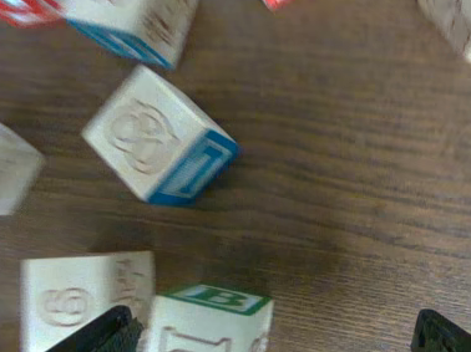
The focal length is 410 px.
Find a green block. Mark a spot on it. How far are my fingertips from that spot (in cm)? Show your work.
Where the fingertips would meet: pixel (270, 329), depth ≈ 9.5 cm
Green block: pixel (241, 302), depth ≈ 12.4 cm
Forward = object depth − fingertip depth = 12.4 − 9.5 = 2.9 cm
Right of the fingertips ≈ -0.9 cm
Down from the fingertips ≈ 0.3 cm
Total distance = √(forward² + right² + down²) = √(2.9² + (-0.9)² + 0.3²) = 3.1 cm
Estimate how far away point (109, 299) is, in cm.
12.4
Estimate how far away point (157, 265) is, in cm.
15.2
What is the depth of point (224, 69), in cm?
15.5
